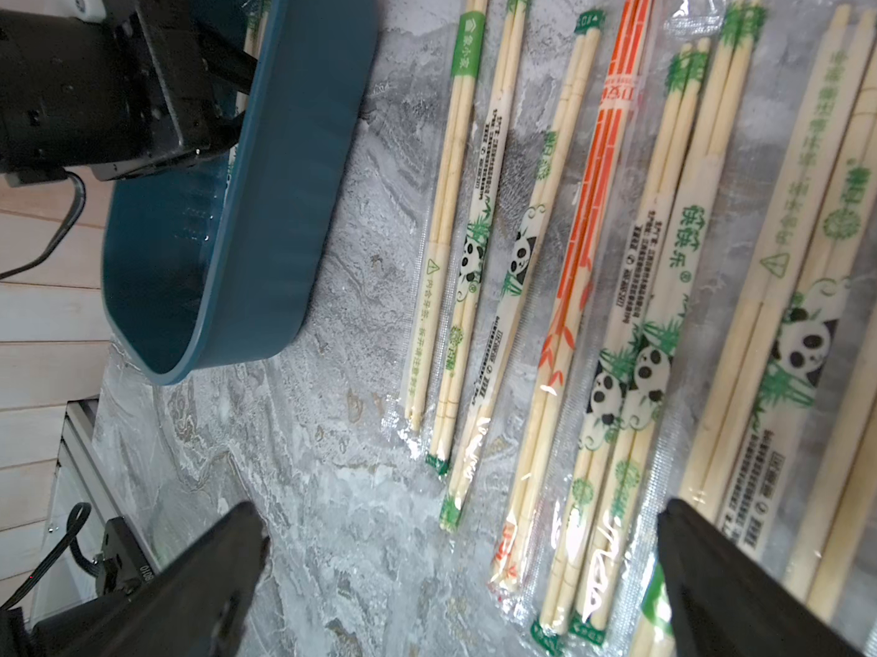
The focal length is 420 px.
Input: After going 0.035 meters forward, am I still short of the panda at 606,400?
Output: Yes.
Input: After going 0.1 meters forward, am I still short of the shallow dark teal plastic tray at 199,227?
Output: Yes.
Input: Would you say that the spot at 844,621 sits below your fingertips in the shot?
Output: Yes.
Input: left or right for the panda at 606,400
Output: right
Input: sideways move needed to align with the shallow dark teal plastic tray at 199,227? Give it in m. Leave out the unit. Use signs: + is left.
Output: 0.205
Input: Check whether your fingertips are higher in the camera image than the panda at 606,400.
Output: No.
